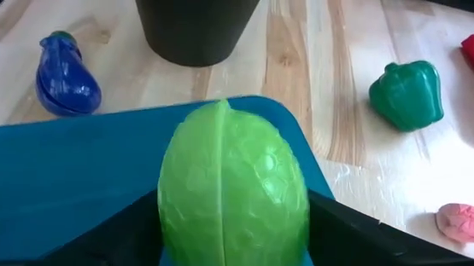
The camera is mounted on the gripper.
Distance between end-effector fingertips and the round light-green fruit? 37 mm
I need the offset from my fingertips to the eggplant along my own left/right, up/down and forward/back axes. 99 mm to the left, 39 mm up and 79 mm forward
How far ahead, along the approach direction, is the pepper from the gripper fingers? 114 mm
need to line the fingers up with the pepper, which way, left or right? right
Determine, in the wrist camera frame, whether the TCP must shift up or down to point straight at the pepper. up
